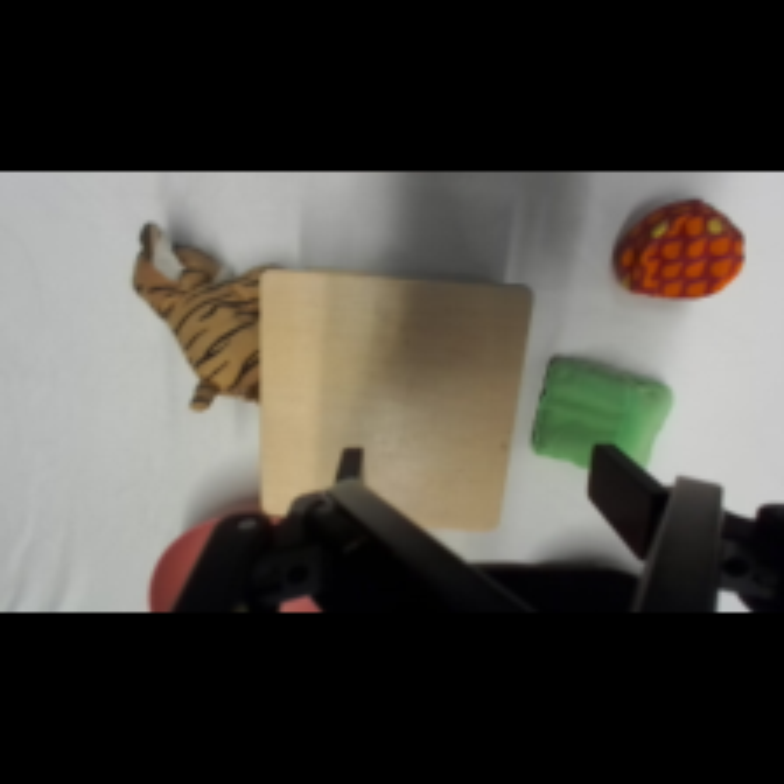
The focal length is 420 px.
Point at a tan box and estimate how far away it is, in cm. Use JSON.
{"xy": [393, 397], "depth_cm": 25.0}
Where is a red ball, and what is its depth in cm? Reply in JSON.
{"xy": [680, 250], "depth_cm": 28.0}
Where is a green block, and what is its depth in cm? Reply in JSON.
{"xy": [600, 411], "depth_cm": 31.7}
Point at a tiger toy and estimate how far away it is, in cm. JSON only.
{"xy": [197, 320], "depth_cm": 27.9}
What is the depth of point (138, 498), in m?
0.39
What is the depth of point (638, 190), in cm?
31.3
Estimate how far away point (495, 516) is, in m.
0.26
